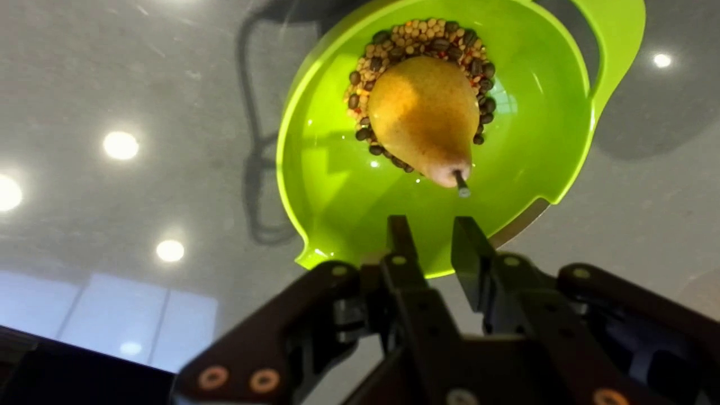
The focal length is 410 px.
Q1. Would a finger opening of 10 cm be wide enough for the yellow-brown pear?
A1. Yep

Q2. On screen, relative to the lime-green bowl near 346,189, is the yellow-brown pear up or down?
A2. Up

